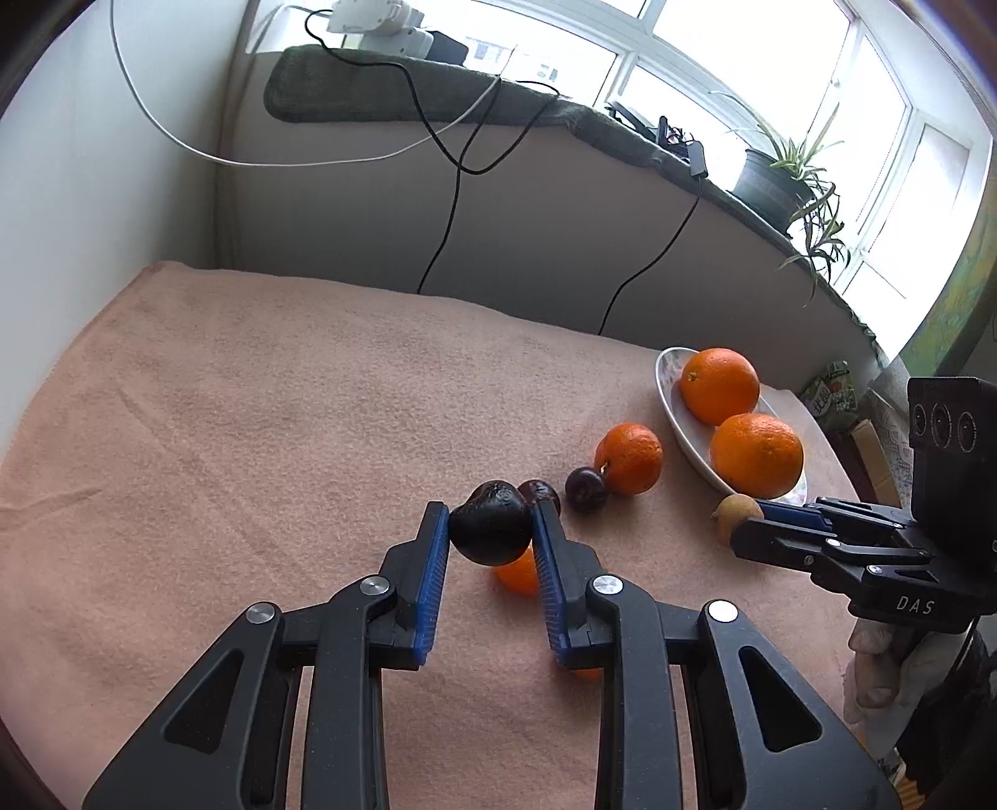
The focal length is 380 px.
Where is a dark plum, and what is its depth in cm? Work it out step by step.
Pixel: (490, 523)
Edge pixels: (463, 555), (525, 497)
Span in the image = sqrt((525 - 463)^2 + (555 - 497)^2) = 85 px
Actual span: about 2.7 cm
Depth = focal length * actual span / span in the image = 380 * 2.7 / 85 = 12.1 cm
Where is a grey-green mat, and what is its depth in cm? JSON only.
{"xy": [436, 87], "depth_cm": 26.4}
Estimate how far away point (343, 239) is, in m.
0.368
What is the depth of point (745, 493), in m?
0.213
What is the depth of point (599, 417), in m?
0.256
